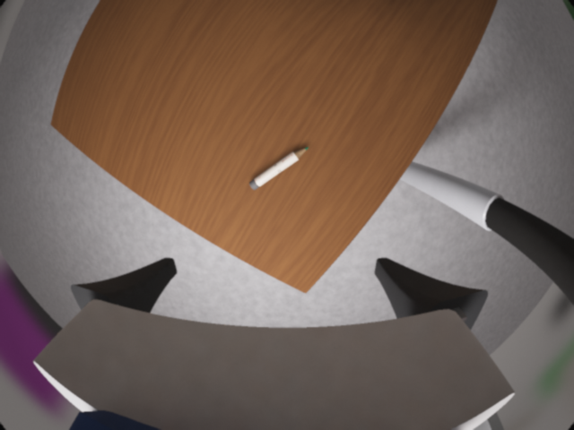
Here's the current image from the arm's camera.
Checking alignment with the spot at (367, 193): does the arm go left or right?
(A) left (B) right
B
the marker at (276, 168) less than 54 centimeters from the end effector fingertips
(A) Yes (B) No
A
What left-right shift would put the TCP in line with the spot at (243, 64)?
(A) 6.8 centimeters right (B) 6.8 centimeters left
B
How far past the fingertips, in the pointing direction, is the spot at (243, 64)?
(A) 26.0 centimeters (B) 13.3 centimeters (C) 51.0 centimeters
A
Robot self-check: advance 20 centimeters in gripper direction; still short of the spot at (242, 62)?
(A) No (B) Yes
B
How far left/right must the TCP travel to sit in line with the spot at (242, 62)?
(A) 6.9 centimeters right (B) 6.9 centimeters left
B
